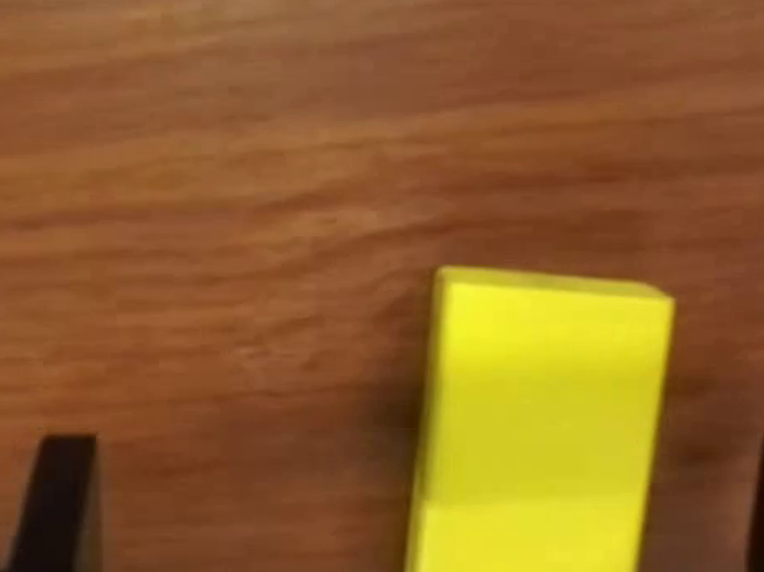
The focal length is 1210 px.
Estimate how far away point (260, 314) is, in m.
0.171
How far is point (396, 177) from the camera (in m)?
0.165
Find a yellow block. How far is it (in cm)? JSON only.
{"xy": [548, 359], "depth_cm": 15.2}
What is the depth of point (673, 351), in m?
0.166
